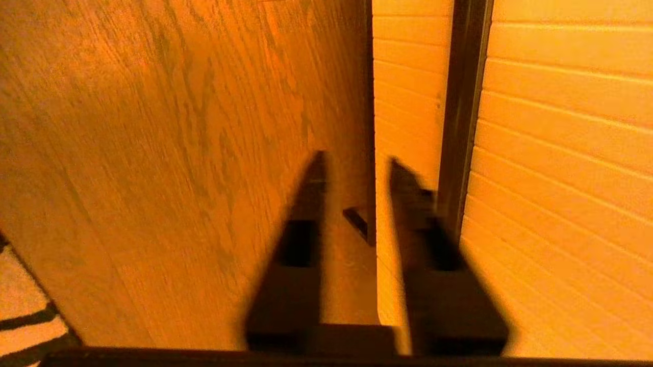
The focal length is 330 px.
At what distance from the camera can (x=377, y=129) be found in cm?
37.8

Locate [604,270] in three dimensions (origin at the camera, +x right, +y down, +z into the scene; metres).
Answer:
(0.158, 0.048, 0.185)

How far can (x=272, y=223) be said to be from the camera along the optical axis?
1.730 ft

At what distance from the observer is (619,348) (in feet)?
0.62

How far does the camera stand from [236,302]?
56.2cm

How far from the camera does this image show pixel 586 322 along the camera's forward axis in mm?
204

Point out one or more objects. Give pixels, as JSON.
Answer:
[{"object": "slot handle", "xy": [361, 223]}]

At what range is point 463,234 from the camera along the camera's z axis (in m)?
0.28

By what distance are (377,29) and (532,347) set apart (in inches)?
12.11

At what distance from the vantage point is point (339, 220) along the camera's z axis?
1.912 feet

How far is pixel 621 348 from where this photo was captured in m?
0.19

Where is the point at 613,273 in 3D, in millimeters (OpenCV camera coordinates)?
(159, 49, 181)

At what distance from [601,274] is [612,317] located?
0.03 meters
